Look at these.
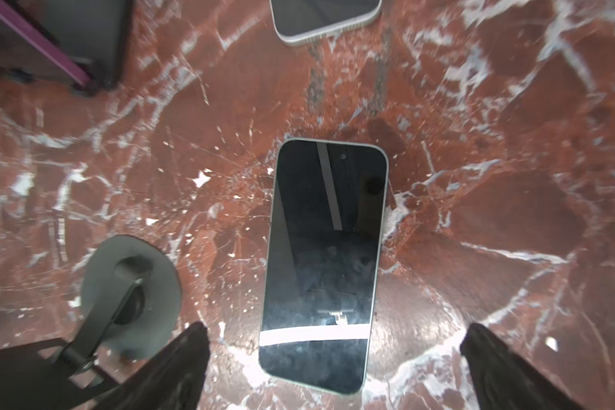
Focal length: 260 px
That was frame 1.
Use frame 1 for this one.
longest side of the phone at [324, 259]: 15.2 cm
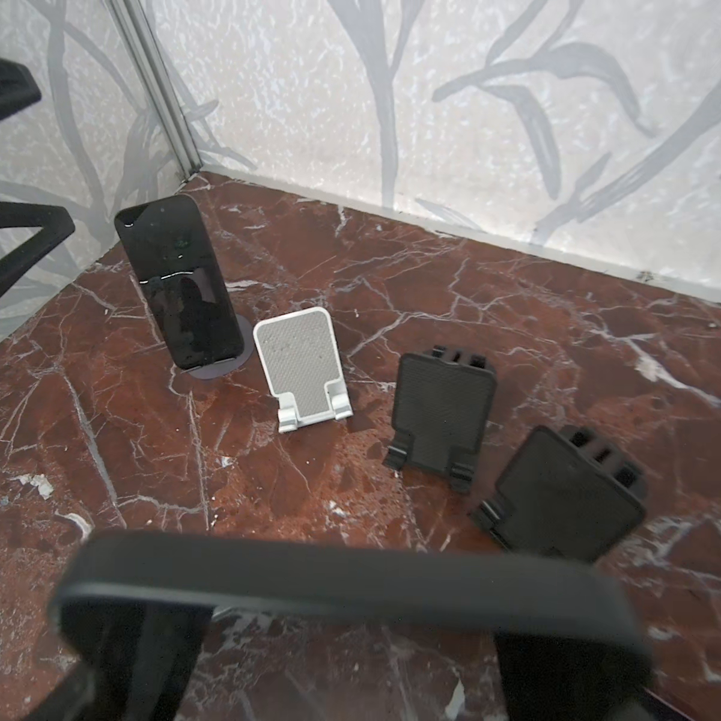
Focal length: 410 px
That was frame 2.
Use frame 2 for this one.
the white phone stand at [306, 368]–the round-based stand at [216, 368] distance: 13.6 cm
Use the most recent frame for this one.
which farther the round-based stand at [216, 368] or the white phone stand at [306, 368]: the round-based stand
